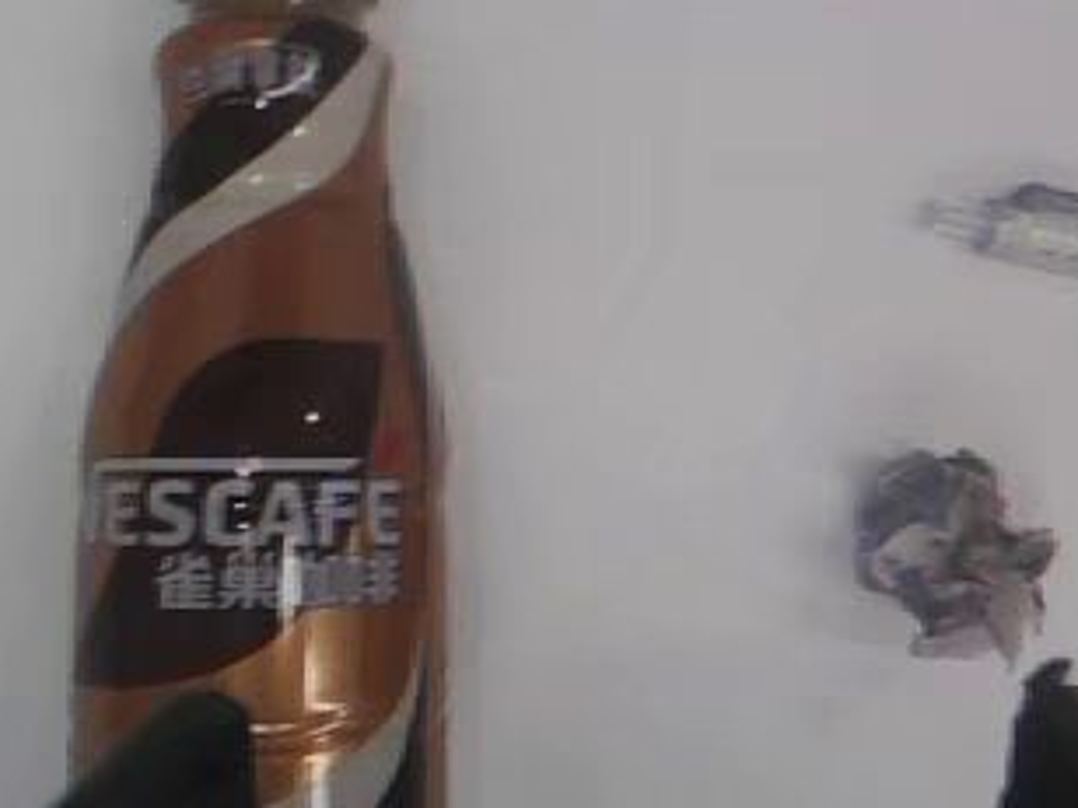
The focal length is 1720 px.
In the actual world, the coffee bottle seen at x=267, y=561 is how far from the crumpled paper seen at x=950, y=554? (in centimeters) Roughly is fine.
12 cm
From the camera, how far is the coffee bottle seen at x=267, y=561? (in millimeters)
248 mm
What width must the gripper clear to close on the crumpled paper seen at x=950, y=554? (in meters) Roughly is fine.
0.04 m
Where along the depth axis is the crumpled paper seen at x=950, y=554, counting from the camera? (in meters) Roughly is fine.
0.31 m
